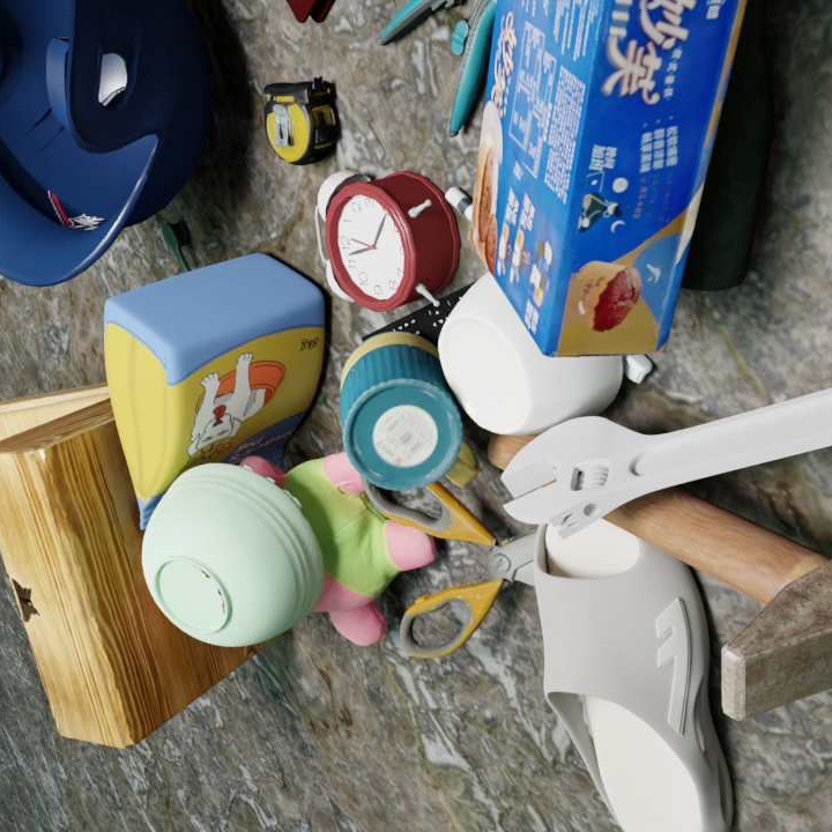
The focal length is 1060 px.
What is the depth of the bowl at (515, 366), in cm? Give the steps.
Endpoints: (447, 316), (600, 412)
True size ≈ 11.3 cm
Apparent size = √((600 - 447)² + (412 - 316)²) = 181 px
Distance from the camera = focal length · true size / apparent size = 1060 · 11.3 / 181 = 66.2 cm
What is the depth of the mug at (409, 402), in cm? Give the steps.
Endpoints: (406, 332), (406, 490)
True size ≈ 10.9 cm
Apparent size = 490 - 332 = 158 px
Distance from the camera = focal length · true size / apparent size = 1060 · 10.9 / 158 = 73.1 cm
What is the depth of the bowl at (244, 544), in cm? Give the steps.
Endpoints: (230, 464), (230, 648)
True size ≈ 14.2 cm
Apparent size = 648 - 464 = 184 px
Distance from the camera = focal length · true size / apparent size = 1060 · 14.2 / 184 = 81.8 cm
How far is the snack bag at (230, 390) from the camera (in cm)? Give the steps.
Endpoints: (144, 285), (144, 528)
True size ≈ 20.2 cm
Apparent size = 528 - 285 = 243 px
Distance from the camera = focal length · true size / apparent size = 1060 · 20.2 / 243 = 88.1 cm
